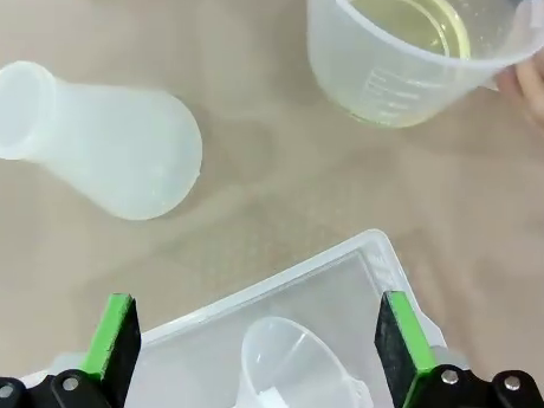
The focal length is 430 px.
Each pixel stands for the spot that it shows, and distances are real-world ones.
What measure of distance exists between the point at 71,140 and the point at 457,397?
192mm

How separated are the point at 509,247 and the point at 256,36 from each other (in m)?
0.261

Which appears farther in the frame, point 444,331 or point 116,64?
point 116,64

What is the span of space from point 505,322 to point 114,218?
328mm

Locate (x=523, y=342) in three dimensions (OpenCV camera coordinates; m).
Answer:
(0.203, 0.112, 0.292)

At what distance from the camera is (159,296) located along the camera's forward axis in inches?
12.99

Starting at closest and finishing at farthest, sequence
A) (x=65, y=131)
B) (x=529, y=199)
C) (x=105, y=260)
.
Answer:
(x=65, y=131)
(x=529, y=199)
(x=105, y=260)

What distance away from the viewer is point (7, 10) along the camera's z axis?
36.4 cm

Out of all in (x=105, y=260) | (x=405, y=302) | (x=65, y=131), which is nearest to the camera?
(x=405, y=302)

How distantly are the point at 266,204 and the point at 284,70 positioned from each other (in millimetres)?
105

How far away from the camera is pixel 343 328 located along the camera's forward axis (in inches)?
12.27

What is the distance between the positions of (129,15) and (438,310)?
35.7 cm

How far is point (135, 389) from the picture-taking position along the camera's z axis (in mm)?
330

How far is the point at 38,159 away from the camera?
0.185 m

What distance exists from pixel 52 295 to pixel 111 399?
285 millimetres

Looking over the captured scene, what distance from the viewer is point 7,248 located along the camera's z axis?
0.352m

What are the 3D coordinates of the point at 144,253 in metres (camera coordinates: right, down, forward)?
(-0.102, 0.040, 0.333)

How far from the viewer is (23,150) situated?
0.171 meters

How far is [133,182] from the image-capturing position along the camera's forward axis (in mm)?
262

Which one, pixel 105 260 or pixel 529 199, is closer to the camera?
pixel 529 199

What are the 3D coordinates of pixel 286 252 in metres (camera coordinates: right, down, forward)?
(0.011, 0.036, 0.319)

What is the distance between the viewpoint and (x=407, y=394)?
10.7cm
